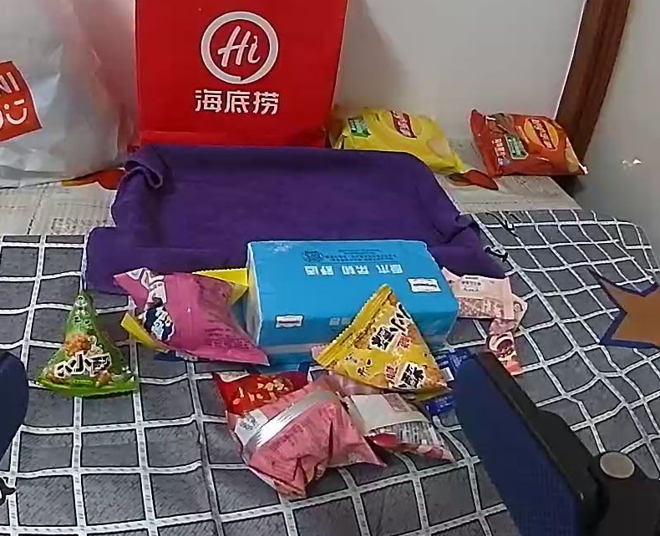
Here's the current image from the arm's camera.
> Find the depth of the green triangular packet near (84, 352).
0.312m
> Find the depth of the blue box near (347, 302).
0.369m
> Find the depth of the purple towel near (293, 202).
0.557m
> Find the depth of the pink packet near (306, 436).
0.285m
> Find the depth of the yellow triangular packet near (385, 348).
0.337m
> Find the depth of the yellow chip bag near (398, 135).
0.661m
